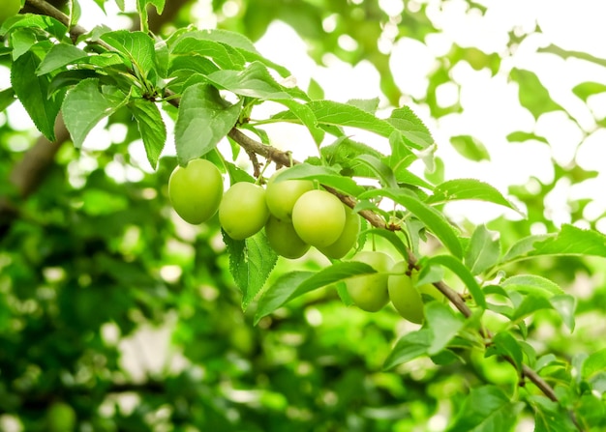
(1) What's the camera's distance to the green leaf seen at (344, 117)? Give it in inches. Tell me briefly.
Solution: Approximately 21.8 inches.
(2) Next, the distance between the green leaf seen at (344, 117) and the unripe plum seen at (372, 282). Give it in inches. Tell me briefly.
Solution: Looks like 3.5 inches.
(3) Give me the longest visible dimension of the unripe plum seen at (372, 282). Give it in inches. Tell me briefly.
Solution: It's about 1.2 inches long.
(4) For this image, determine the depth of the green plum seen at (196, 190). Give it in inches. Tell me briefly.
Solution: Maybe 22.4 inches.
